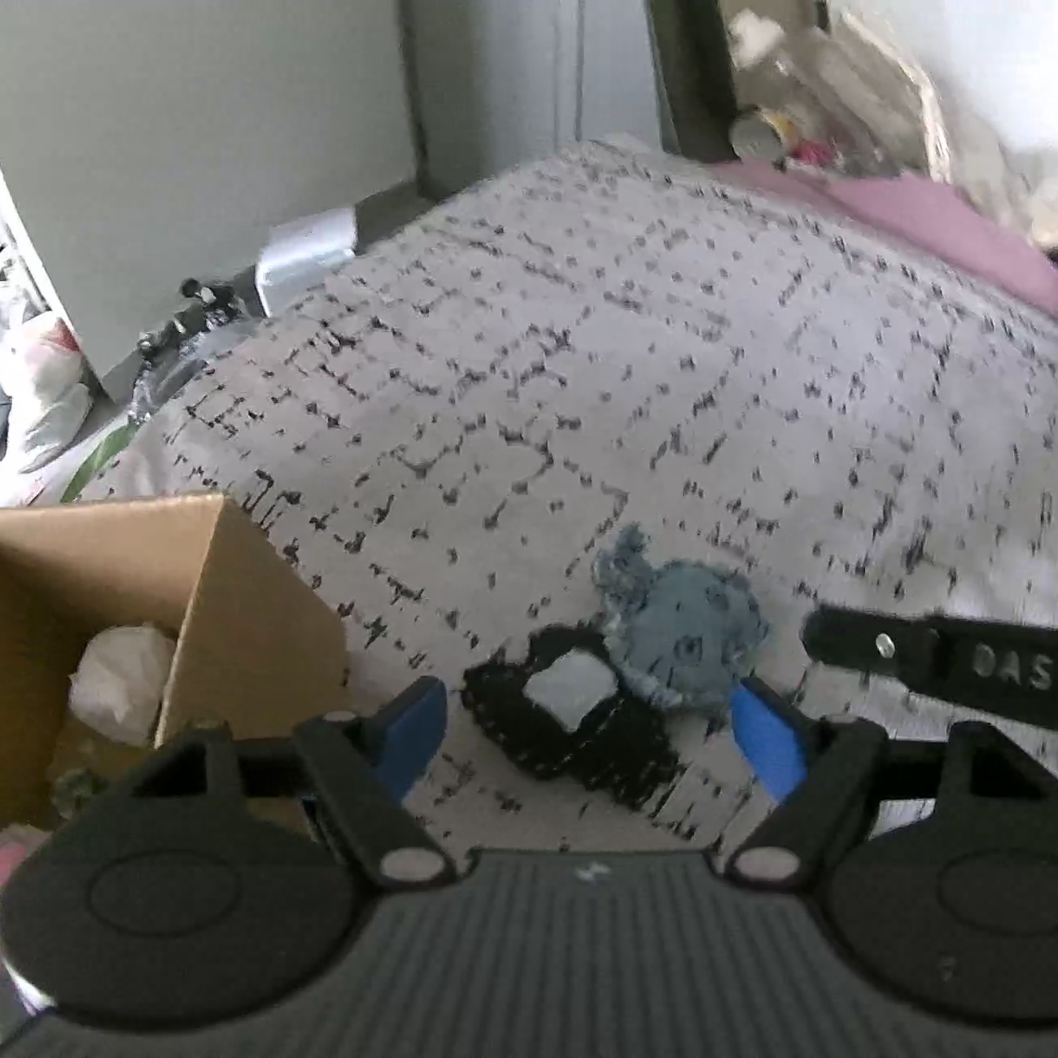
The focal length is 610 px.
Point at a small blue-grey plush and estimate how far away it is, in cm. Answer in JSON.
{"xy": [686, 630], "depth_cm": 19.8}
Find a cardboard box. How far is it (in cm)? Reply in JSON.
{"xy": [180, 541], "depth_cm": 14.5}
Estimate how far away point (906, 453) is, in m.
0.27
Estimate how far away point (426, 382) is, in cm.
28.8
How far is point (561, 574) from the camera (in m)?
0.23
